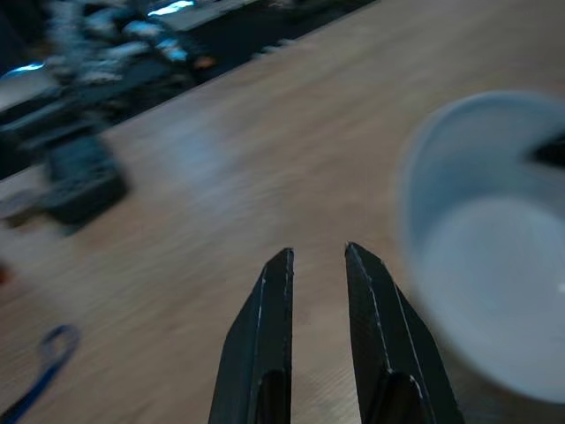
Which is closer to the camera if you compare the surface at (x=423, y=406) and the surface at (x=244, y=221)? surface at (x=423, y=406)
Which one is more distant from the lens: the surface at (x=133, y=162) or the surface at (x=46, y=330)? surface at (x=133, y=162)
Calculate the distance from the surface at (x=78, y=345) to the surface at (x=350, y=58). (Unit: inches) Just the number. 18.5
